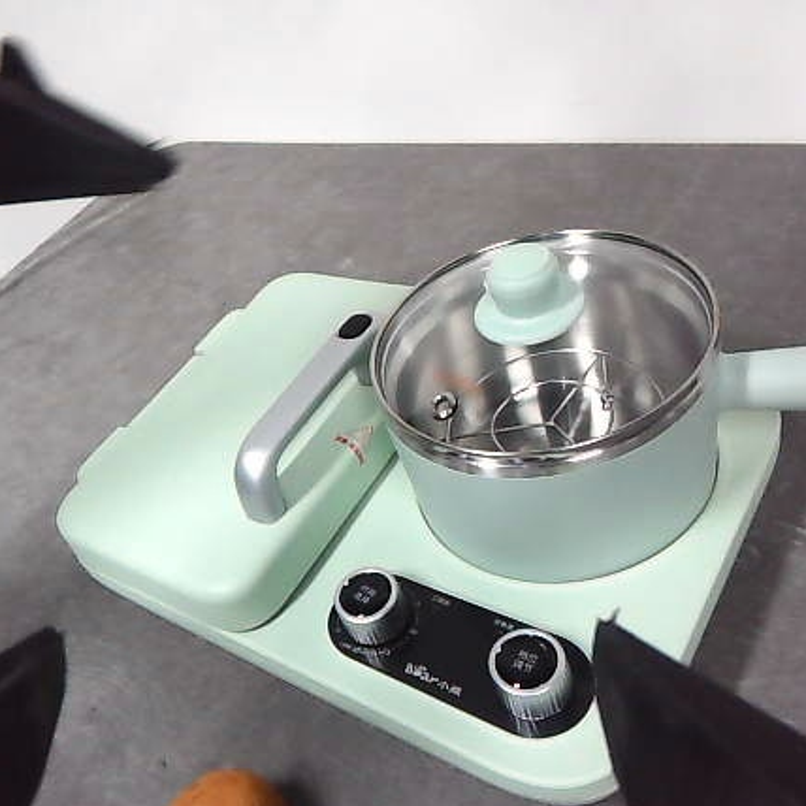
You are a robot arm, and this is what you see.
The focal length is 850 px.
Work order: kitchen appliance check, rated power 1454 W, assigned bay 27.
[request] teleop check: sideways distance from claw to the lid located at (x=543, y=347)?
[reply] right by 9.6cm
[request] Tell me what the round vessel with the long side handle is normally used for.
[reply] It is a pot, normally used for cooking or heating food.
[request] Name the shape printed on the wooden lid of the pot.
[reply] The pot's lid is clear with a metal rim, not wooden.
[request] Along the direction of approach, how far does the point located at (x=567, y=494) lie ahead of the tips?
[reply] approximately 22.0cm
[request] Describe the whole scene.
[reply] A pale green cooking appliance sits on a grey surface in front of a white wall. A pot with a transparent lid rests on its right side, and a closed cover with a silver handle is on its left. Two dials sit on a black panel at the front, and dark gripper fingers show at the edges of the view.
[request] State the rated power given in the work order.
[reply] The rated power given is 1454 W.
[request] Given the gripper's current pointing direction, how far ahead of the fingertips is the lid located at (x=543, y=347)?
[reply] approximately 26.5cm
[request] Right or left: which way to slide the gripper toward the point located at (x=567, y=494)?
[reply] right
